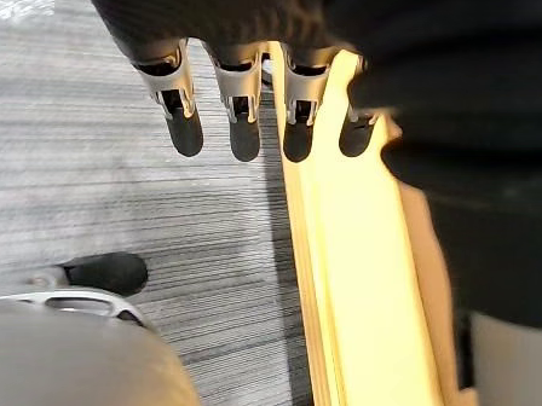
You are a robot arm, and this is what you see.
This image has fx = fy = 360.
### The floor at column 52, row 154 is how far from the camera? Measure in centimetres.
It's roughly 54.9 cm from the lens.

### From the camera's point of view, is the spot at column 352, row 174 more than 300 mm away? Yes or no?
yes

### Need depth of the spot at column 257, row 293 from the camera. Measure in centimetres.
About 63.5 cm.

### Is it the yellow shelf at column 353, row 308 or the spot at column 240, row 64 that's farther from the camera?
The yellow shelf at column 353, row 308 is farther.

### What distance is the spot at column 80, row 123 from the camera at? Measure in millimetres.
It's roughly 570 mm from the lens.

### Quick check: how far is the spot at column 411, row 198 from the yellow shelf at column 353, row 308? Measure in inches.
Approximately 6.7 in.

